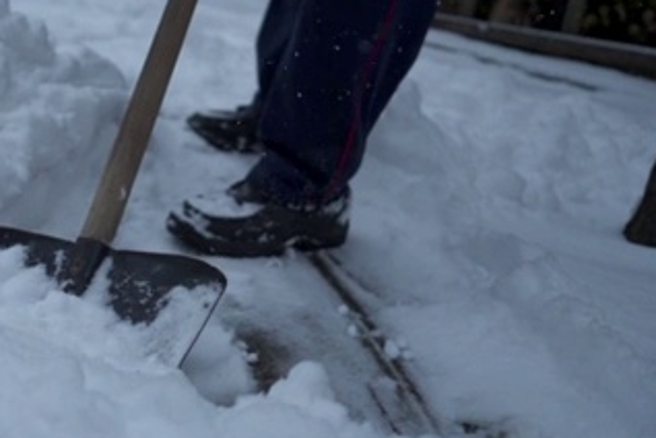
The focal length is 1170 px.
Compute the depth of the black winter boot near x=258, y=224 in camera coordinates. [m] Measured from the camera, the black winter boot near x=258, y=224 is 1.97 metres away.
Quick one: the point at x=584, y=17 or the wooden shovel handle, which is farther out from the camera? Comparing the wooden shovel handle with the point at x=584, y=17, the object at greater depth is the point at x=584, y=17.
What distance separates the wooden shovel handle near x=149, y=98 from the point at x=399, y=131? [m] From the wooden shovel handle near x=149, y=98 to the point at x=399, y=131 it is 0.91 metres.
